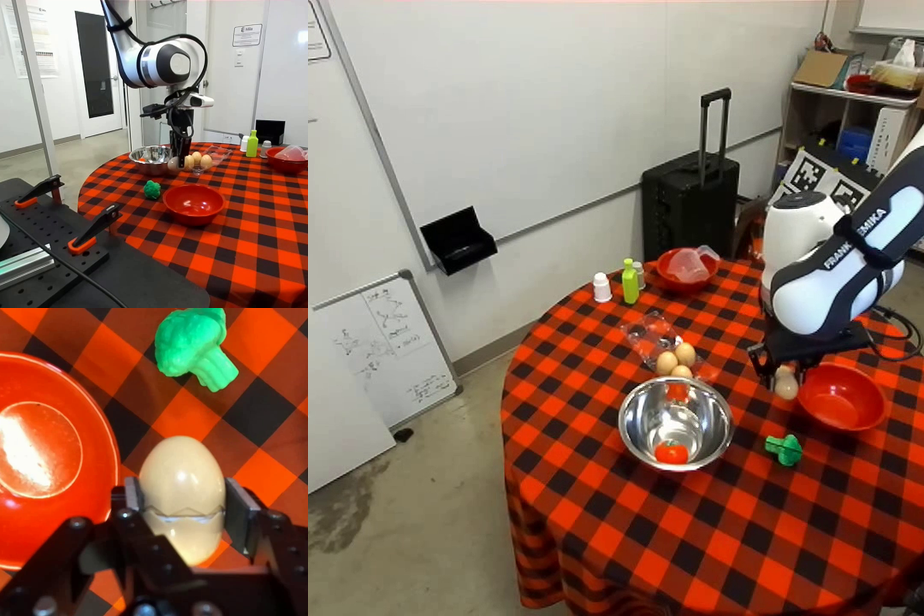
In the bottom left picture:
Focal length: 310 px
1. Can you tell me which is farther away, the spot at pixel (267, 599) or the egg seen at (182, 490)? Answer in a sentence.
Between the spot at pixel (267, 599) and the egg seen at (182, 490), the greater distance from the camera belongs to the egg seen at (182, 490).
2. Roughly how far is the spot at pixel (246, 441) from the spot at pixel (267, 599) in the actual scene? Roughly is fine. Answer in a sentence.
distance from the spot at pixel (246, 441) to the spot at pixel (267, 599) is roughly 0.19 m
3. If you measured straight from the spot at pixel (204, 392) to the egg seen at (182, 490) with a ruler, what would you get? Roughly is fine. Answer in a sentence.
Measured point to point, the spot at pixel (204, 392) and the egg seen at (182, 490) are 0.13 m apart.
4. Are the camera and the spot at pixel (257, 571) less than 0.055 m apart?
nope
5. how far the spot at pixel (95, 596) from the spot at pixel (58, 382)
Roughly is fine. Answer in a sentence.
Taking depth into account, the spot at pixel (95, 596) and the spot at pixel (58, 382) are 0.21 m apart.
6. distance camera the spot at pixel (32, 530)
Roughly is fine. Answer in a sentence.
The camera sees the spot at pixel (32, 530) at a depth of 0.26 m.
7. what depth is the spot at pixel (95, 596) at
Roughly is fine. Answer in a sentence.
The distance from the camera to the spot at pixel (95, 596) comes out to 0.31 m.
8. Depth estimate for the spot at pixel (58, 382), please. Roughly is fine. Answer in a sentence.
The photo places the spot at pixel (58, 382) at a depth of 0.21 m.
